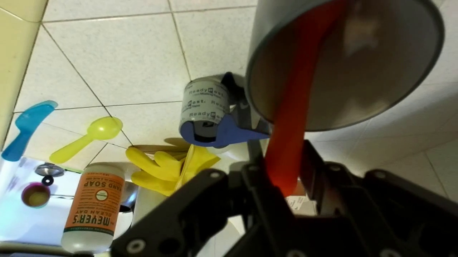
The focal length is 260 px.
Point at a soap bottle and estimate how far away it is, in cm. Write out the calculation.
Pixel: (95, 203)
Edges: (72, 204), (117, 215)
Apparent span = sqrt((117 - 72)^2 + (215 - 204)^2) = 46 px
Real span ≈ 6.5 cm
Depth = focal length * real span / apparent span = 260 * 6.5 / 46 = 36.7 cm
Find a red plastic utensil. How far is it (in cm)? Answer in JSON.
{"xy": [295, 96], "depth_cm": 16.1}
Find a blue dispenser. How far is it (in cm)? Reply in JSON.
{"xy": [233, 132], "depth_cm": 25.6}
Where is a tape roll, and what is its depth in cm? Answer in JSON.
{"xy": [205, 102], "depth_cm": 25.3}
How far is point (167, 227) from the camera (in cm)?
8.8
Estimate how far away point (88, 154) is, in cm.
39.1
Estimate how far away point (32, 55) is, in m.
0.239
